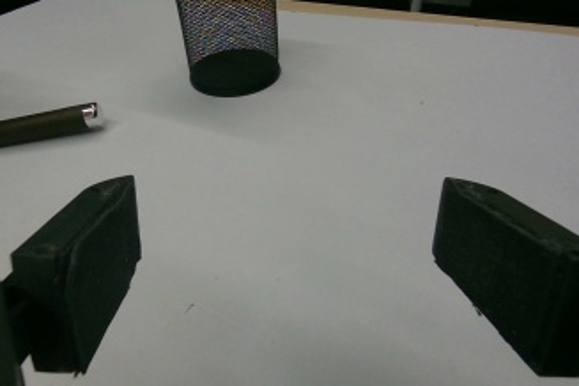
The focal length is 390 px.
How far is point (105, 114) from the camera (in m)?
0.321
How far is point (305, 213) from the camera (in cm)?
22.0
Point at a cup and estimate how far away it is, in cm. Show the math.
Pixel: (231, 36)
Endpoints: (181, 29), (277, 26)
Size in pixels = sqrt((277 - 181)^2 + (29 - 26)^2) = 96 px
True size: about 7.7 cm
Depth = focal length * true size / size in pixels = 390 * 7.7 / 96 = 31.3 cm
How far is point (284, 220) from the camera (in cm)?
21.8
